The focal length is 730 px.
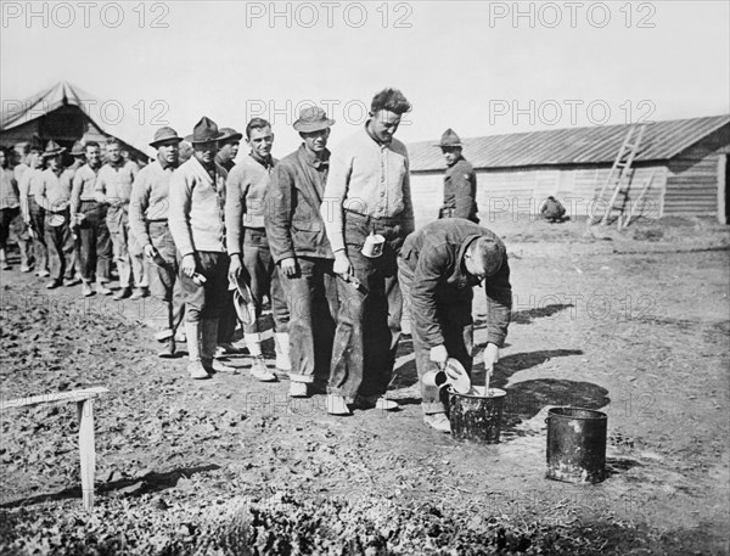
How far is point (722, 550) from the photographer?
3725 mm

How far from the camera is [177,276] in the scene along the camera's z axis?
25.6ft

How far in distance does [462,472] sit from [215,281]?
11.0 feet

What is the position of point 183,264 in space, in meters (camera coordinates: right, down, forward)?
(-1.69, -0.12, 6.80)

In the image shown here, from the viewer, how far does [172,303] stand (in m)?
7.87

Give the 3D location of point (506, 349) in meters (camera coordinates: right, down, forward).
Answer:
(1.61, 0.82, 8.33)

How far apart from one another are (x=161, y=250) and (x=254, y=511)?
15.4 feet

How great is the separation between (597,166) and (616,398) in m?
22.7

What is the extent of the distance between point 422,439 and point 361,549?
1.67 m

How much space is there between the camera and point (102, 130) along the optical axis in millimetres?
18078

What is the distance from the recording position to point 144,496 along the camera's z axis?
4.24 m

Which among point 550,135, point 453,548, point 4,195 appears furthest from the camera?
point 550,135

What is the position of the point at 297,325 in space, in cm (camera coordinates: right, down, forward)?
(-57, 40, 617)

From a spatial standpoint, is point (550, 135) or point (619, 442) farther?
point (550, 135)

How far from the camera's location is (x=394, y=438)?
533cm

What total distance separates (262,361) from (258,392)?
59cm

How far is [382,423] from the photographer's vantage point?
5668mm

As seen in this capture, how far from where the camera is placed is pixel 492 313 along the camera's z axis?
5441 mm

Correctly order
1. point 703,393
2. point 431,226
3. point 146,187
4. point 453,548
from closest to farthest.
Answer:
point 453,548 → point 431,226 → point 703,393 → point 146,187

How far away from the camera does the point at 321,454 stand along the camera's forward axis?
16.4 ft

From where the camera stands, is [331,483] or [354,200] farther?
[354,200]

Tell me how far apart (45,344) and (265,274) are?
3.00 metres
